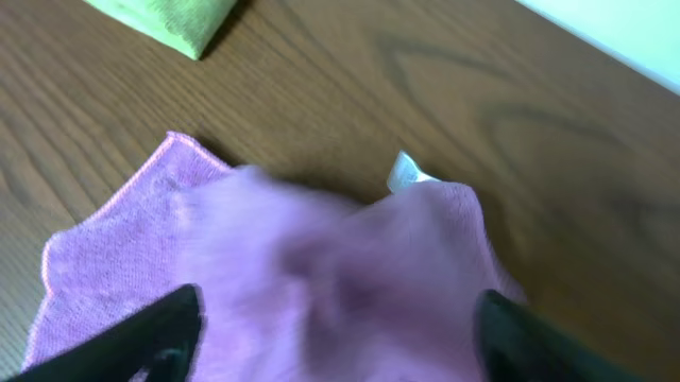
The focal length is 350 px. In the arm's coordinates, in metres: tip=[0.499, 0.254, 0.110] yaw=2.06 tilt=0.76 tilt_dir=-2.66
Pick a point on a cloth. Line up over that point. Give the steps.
Cloth: pixel (343, 282)
Spot straight below the gripper: (336, 312)
Gap right in the picture ≈ 0.004 m
Gap up in the picture ≈ 0.014 m
Picture right, in the arm's axes = (cos(yaw), sin(yaw)) = (cos(2.06), sin(2.06)) = (-0.470, 0.883)
Picture up, in the arm's axes = (-sin(yaw), cos(yaw)) = (-0.883, -0.470)
Move = gap right × picture right + gap up × picture up = 0.004 × (-0.470, 0.883) + 0.014 × (-0.883, -0.470) = (-0.014, -0.003) m
Target = tip + move = (0.499, 0.254) + (-0.014, -0.003) = (0.485, 0.251) m
Distance to move = √((-0.014)² + (-0.003)²) = 0.014 m
Lined up before moving (within 0.02 m)? 0.014 < 0.02, so yes
